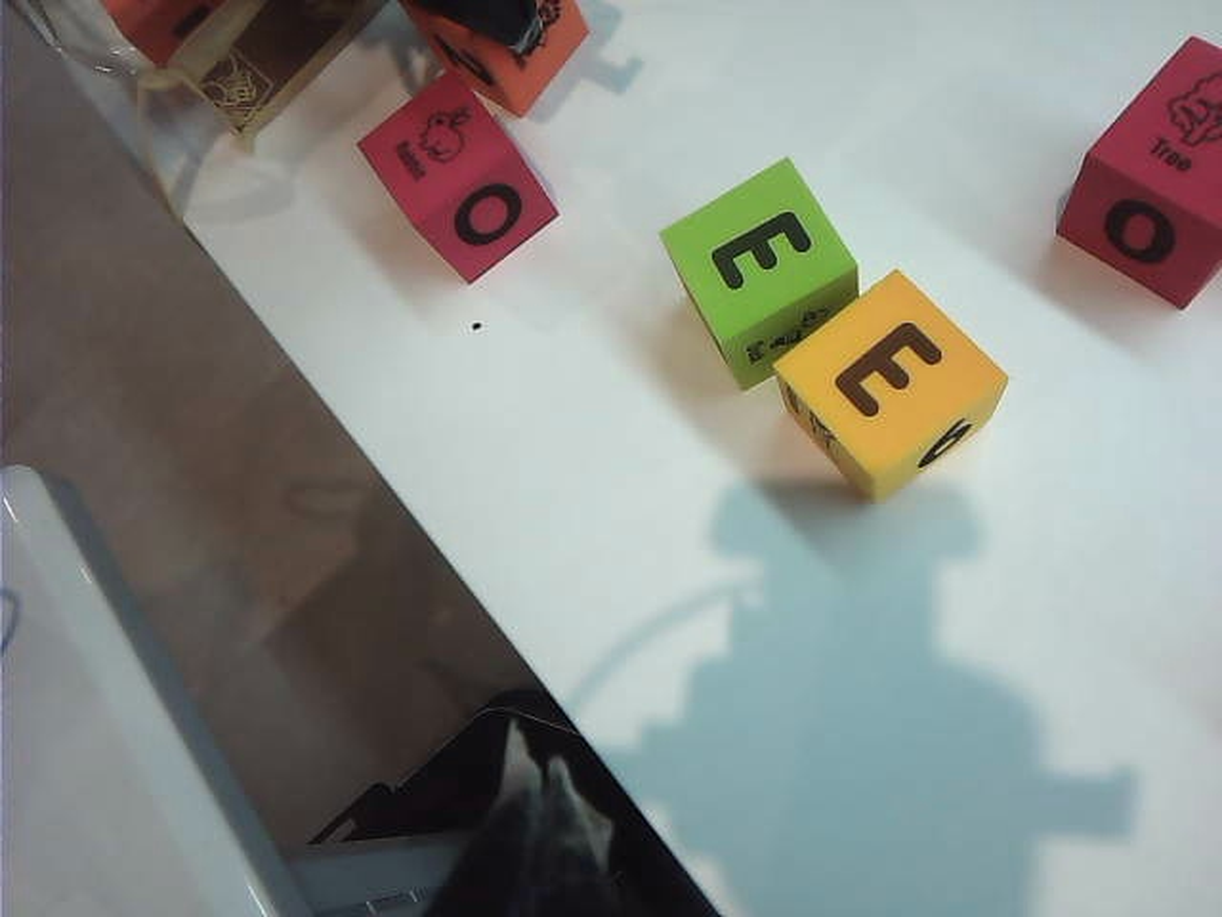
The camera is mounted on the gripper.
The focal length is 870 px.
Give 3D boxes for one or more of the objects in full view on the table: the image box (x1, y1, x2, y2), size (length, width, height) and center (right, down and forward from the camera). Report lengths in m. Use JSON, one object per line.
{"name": "red letter block", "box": [359, 75, 558, 283], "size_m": [0.053, 0.049, 0.051], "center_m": [-0.060, -0.113, 0.364]}

